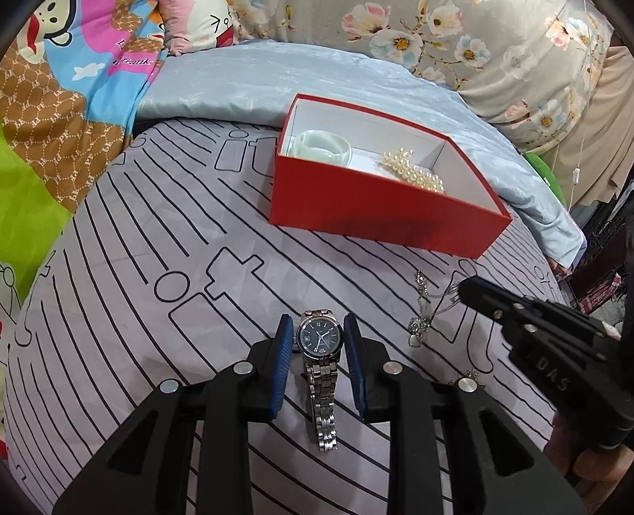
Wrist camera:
Q: Work out how far the surface at <528, 277> is from the surface at <353, 157>. Report lengths in centimetres. No need to be exact. Number only.
A: 29
Q: Is the camera more than 6 cm away from the surface at <326, 453>? (Y/N)
A: Y
Q: What's the z-distance of the surface at <390, 377> from the camera? Report lengths in centimetres. No need to be exact. Number only.
A: 7
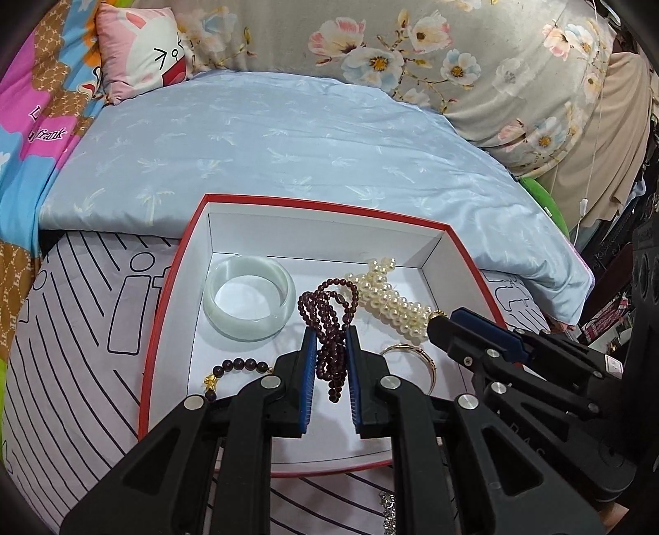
Q: Work out how far the surface at <153, 332> is from the surface at <124, 227>. Report lengths in centimetres. No need to be exact. Number only.
A: 15
Q: Is the camera more than 10 cm away from the surface at <460, 448>? (Y/N)
A: N
Q: What's the z-distance of the surface at <375, 119> from the camera? Report lengths in centimetres. No need to be exact. Number only.
A: 59
